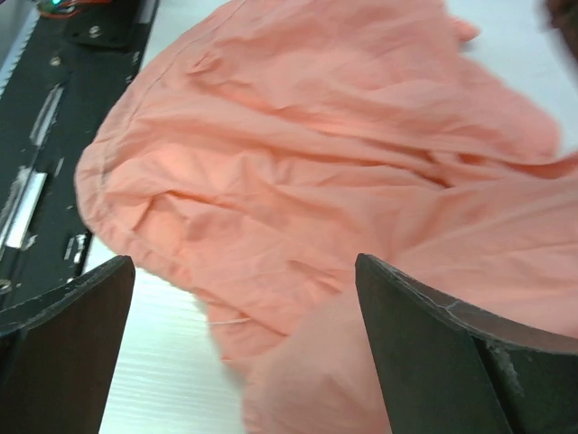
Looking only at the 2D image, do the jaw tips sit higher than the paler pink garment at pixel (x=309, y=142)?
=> No.
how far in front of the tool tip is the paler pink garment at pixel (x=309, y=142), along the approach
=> 183 millimetres or so.
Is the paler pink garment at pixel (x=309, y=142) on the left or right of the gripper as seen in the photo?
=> Right, judging by the image.
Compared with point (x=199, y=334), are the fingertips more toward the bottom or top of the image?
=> The fingertips are closer to the top edge than point (x=199, y=334).
